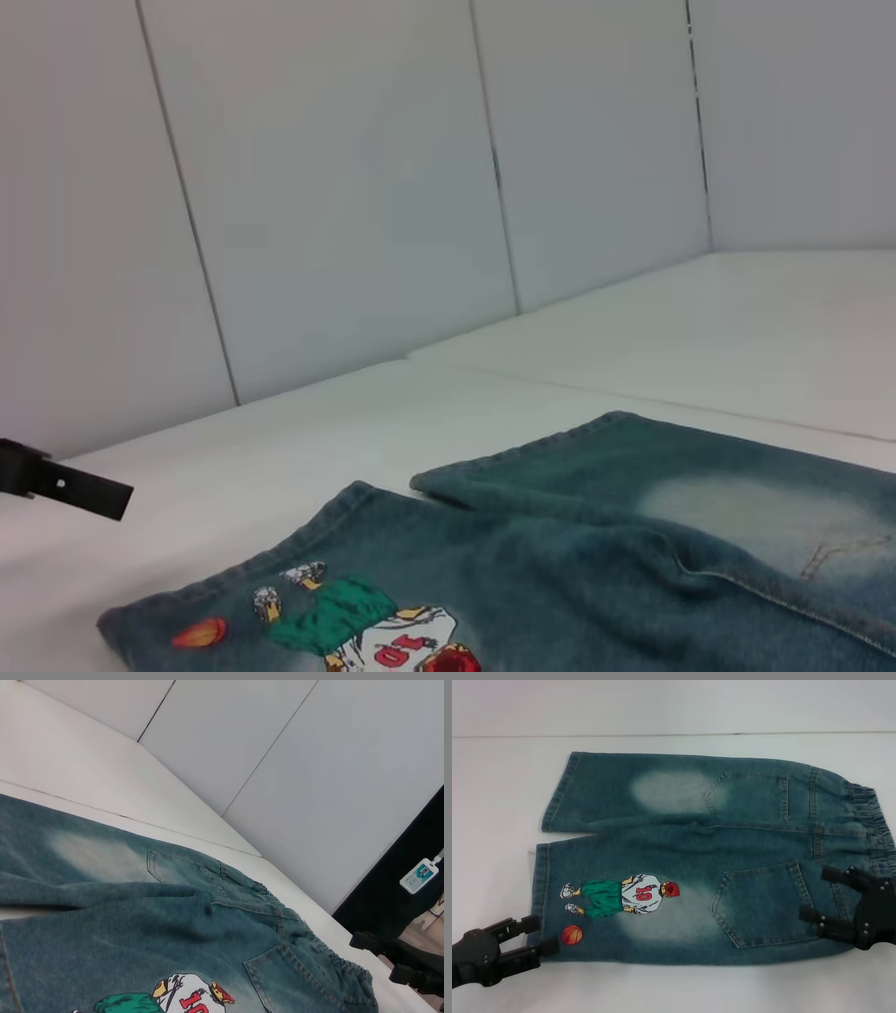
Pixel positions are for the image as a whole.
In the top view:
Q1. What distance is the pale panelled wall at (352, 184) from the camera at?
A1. 97.5 centimeters

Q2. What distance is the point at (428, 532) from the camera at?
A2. 50.7 centimeters

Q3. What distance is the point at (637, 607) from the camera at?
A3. 36.3 centimeters

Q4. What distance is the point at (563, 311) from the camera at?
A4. 109.8 centimeters

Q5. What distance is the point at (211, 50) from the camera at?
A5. 87.8 centimeters

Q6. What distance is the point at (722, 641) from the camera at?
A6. 32.7 centimeters

